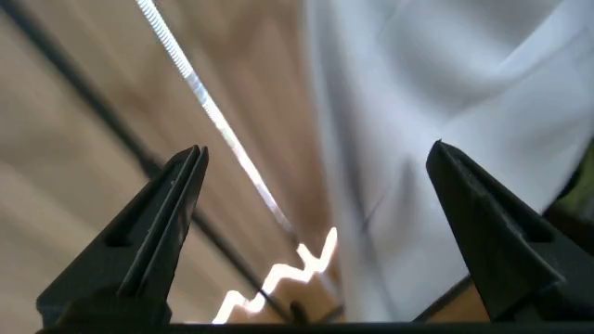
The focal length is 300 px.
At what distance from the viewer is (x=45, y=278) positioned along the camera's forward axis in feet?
2.13

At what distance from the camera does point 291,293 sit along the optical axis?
1038 millimetres

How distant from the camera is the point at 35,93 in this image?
1.584ft

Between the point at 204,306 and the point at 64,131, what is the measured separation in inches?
25.21

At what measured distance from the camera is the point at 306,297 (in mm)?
1014

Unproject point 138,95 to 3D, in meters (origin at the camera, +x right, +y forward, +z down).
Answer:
(-0.281, 0.548, -0.127)

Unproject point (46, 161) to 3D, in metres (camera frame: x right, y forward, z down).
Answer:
(-0.436, 0.530, -0.005)

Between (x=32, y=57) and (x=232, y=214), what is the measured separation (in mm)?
504

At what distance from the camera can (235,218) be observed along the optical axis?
2.623 feet

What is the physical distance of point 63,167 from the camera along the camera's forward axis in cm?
54.6

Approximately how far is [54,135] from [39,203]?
14.6cm

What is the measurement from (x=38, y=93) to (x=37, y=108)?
0.02 metres

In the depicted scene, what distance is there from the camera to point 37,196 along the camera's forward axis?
55.4cm

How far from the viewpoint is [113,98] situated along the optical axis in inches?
21.26

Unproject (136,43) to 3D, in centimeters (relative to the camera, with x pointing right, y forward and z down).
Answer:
(-26.1, 50.1, -20.3)

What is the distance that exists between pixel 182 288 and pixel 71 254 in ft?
0.97

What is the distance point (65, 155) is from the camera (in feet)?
1.77

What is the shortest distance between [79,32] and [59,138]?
0.608 feet
